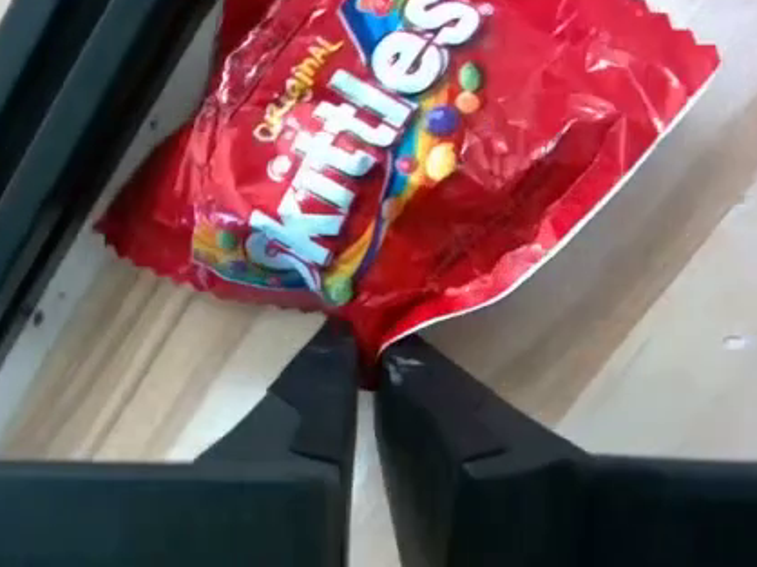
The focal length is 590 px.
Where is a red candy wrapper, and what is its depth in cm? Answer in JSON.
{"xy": [451, 86], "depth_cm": 8.5}
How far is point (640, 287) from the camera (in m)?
0.101
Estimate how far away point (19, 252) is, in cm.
9.4
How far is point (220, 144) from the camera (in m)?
0.092
